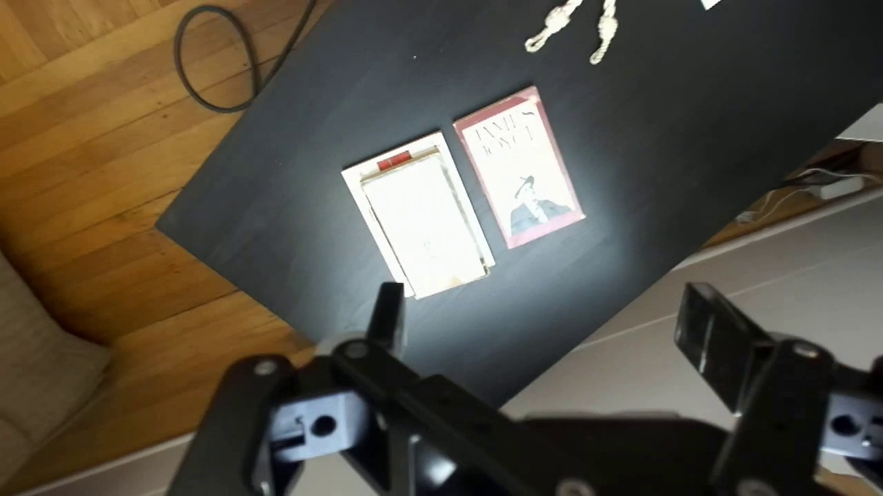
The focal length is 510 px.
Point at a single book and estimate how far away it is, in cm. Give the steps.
Location: (517, 166)
Edge pixels: (494, 104), (549, 233)
Apparent span = √((549 − 494)² + (233 − 104)²) = 140 px
Physical span ≈ 18.4 cm
Distance from the camera = focal length × physical span ÷ apparent span = 510 × 18.4 ÷ 140 = 67.0 cm
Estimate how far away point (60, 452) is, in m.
1.455
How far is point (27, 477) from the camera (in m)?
1.490
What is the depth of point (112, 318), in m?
1.281
